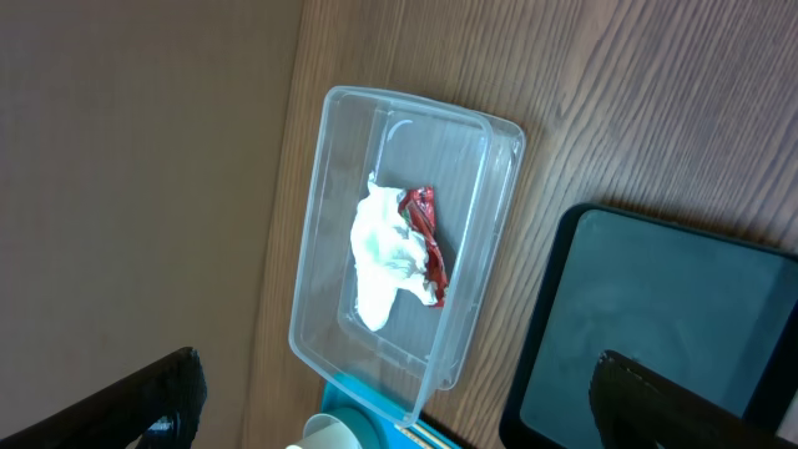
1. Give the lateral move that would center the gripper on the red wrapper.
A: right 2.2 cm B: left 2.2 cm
A
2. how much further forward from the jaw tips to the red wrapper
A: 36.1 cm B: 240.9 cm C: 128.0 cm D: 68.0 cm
A
